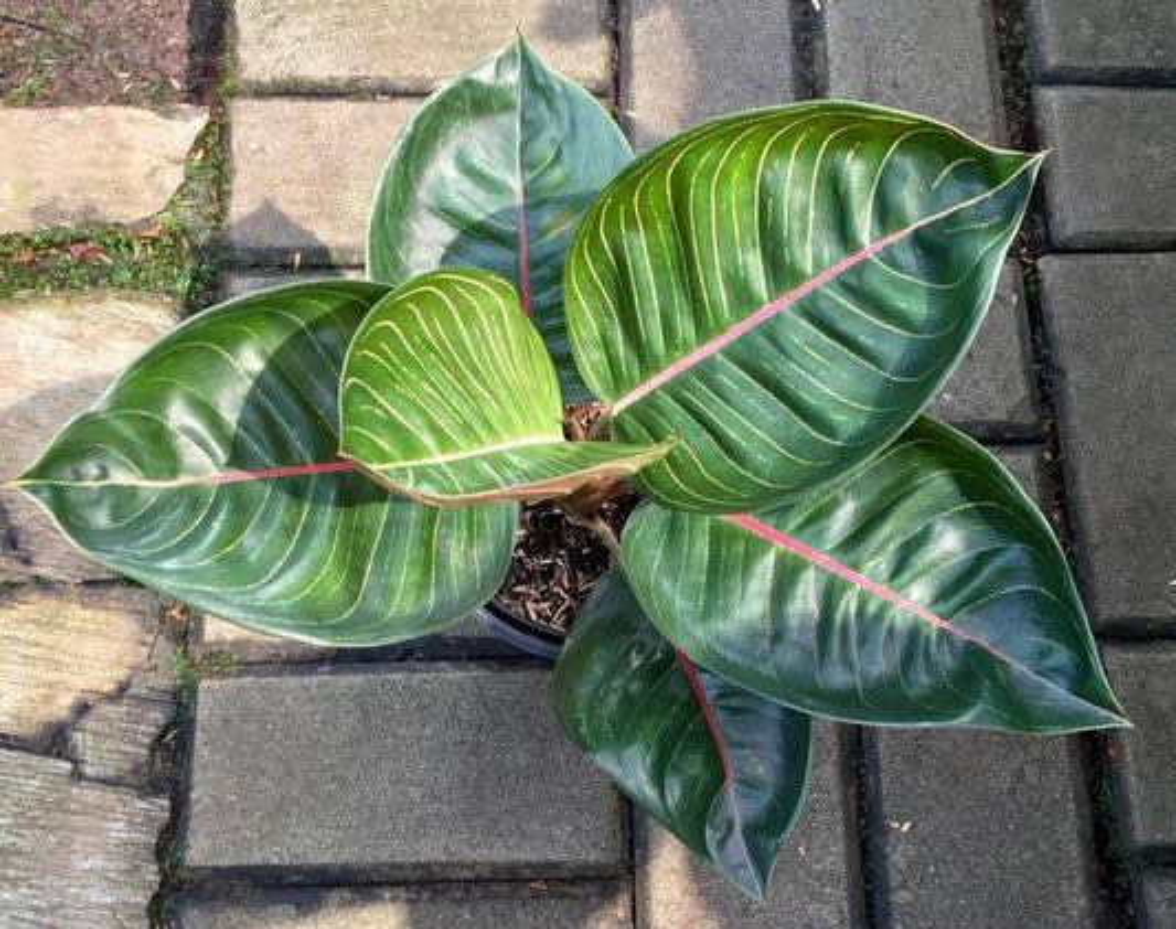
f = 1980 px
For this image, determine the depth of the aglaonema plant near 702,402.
29 inches
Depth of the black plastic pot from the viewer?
36 inches
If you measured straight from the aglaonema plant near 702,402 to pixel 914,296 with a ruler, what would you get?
4 inches
